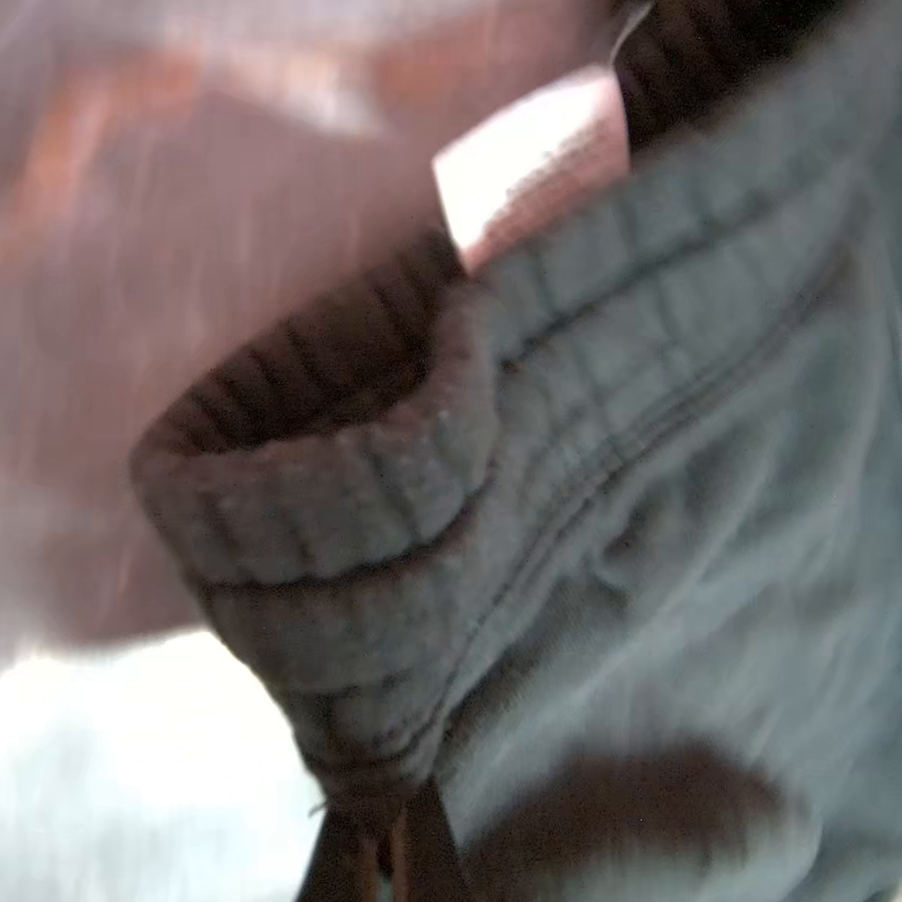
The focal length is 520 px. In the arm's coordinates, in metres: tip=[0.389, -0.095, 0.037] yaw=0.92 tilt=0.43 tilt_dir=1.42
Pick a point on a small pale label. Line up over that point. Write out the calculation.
Small pale label: pixel (519, 172)
Spot straight below the gripper: (332, 656)
Offset right in the picture: about 0.037 m
Offset up in the picture: about 0.096 m
Picture right, in the arm's axes = (cos(yaw), sin(yaw)) = (cos(0.92), sin(0.92)) = (0.606, 0.796)
Picture up, in the arm's axes = (-sin(yaw), cos(yaw)) = (-0.796, 0.606)
Move = offset right * picture right + offset up * picture up = 0.037 * (0.606, 0.796) + 0.096 * (-0.796, 0.606) = (-0.054, 0.088) m
Target = tip + move = (0.389, -0.095) + (-0.054, 0.088) = (0.335, -0.007) m
Distance to move = sqrt((-0.054)^2 + 0.088^2) = 0.103 m
Lined up already (within 0.02 m)? 0.103 >= 0.02, so no
